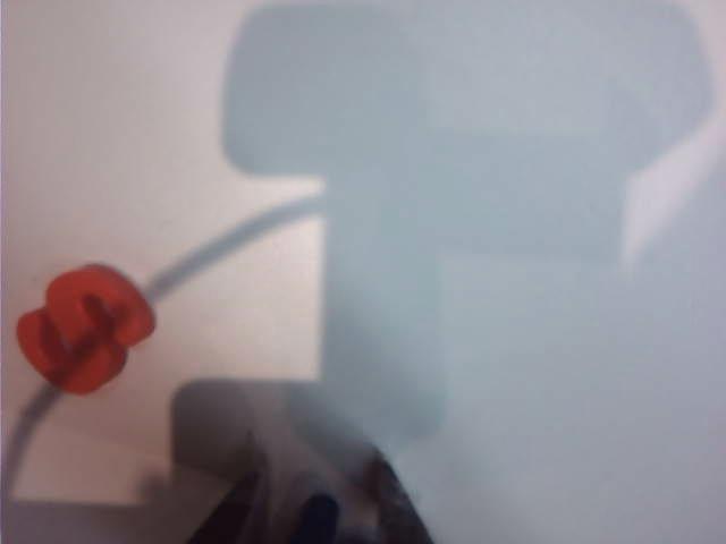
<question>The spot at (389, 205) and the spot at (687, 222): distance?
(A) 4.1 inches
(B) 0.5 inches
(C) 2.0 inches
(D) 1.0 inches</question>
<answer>C</answer>
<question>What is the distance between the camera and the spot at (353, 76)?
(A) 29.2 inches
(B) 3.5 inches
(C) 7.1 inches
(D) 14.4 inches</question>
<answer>B</answer>
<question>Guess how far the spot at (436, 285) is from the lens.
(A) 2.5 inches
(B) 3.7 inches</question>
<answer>B</answer>
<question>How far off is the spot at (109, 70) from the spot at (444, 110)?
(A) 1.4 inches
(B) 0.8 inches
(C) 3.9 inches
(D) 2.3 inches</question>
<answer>D</answer>
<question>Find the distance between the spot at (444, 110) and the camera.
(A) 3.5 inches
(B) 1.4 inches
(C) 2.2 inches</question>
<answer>A</answer>
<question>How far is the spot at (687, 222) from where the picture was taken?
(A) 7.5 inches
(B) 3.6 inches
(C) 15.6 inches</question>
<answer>B</answer>
